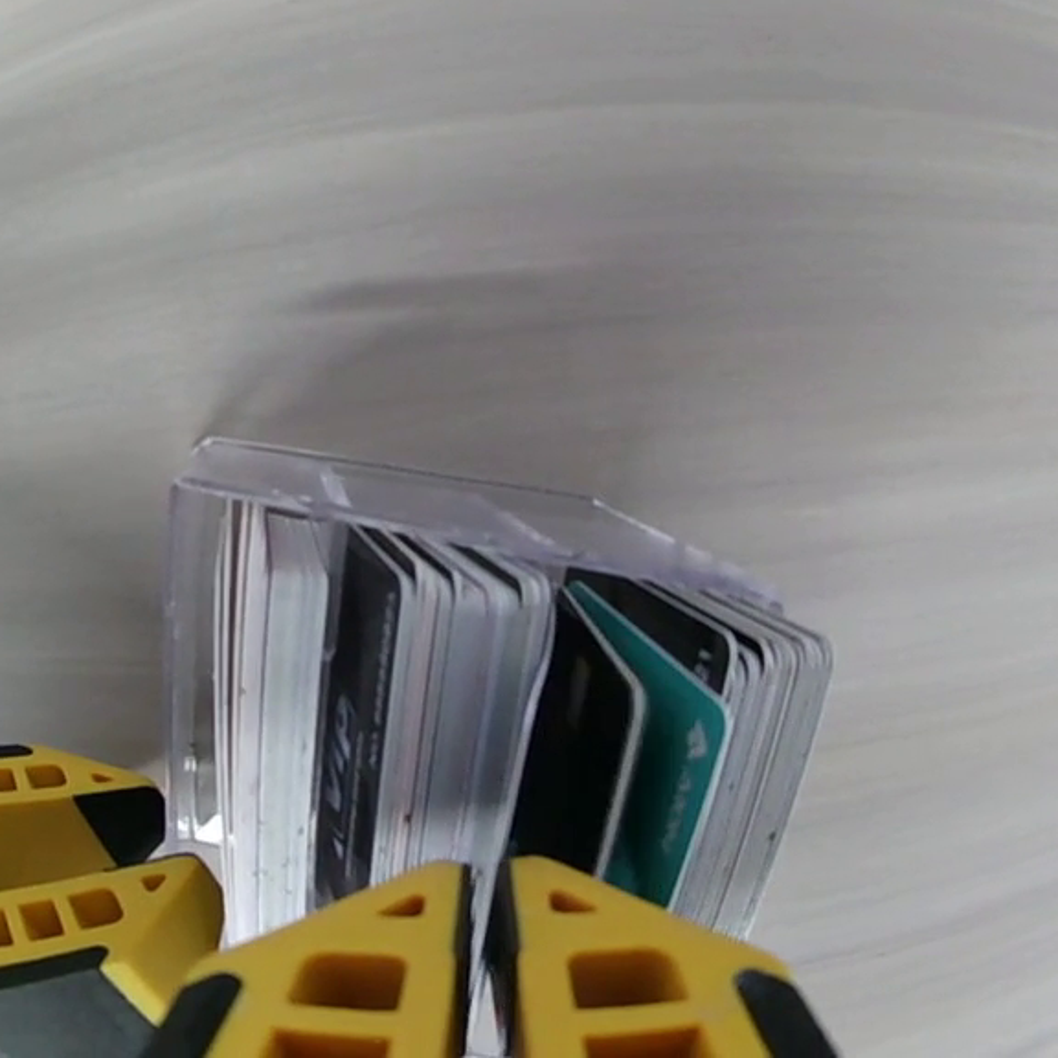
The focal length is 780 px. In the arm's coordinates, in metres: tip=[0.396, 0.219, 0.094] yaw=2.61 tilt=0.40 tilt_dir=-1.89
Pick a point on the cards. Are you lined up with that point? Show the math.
Cards: pixel (669, 768)
Going straight down, the gripper lands at: (522, 846)
Gap right in the image ≈ 0.019 m
Gap up in the image ≈ 0.017 m
Image right, in the arm's axes = (cos(yaw), sin(yaw)) = (cos(2.61), sin(2.61)) = (-0.862, 0.507)
Image up, in the arm's axes = (-sin(yaw), cos(yaw)) = (-0.507, -0.862)
Move = gap right * image right + gap up * image up = 0.019 * (-0.862, 0.507) + 0.017 * (-0.507, -0.862) = (-0.025, -0.005) m
Target = tip + move = (0.396, 0.219) + (-0.025, -0.005) = (0.371, 0.214) m
Length of the move = sqrt((-0.025)^2 + (-0.005)^2) = 0.025 m
Lined up (within 0.02 m)? 0.025 >= 0.02, so no
